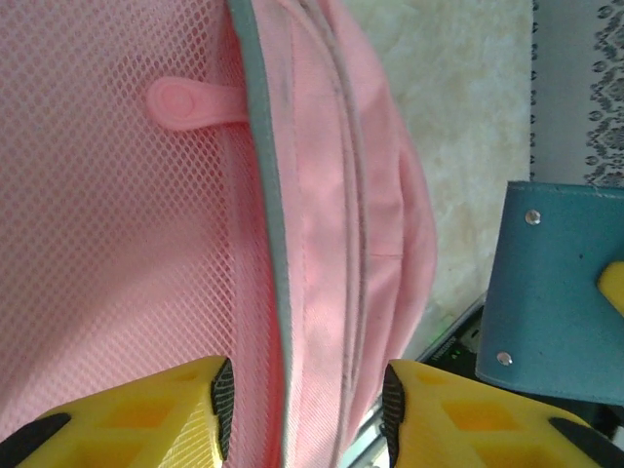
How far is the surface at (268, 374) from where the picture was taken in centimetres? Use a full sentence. The distance between the lens and the surface at (268, 374) is 13.1 centimeters.
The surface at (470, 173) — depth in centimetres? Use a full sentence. The range from the camera to the surface at (470, 173) is 40.2 centimeters.
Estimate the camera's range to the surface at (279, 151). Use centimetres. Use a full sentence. Measured from the camera, the surface at (279, 151) is 11.8 centimeters away.
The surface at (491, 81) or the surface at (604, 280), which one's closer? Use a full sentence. Of the surface at (604, 280) and the surface at (491, 81), nearest the camera position is the surface at (604, 280).
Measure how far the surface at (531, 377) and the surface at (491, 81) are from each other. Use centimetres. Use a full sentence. The Euclidean distance from the surface at (531, 377) to the surface at (491, 81) measures 32.2 centimeters.
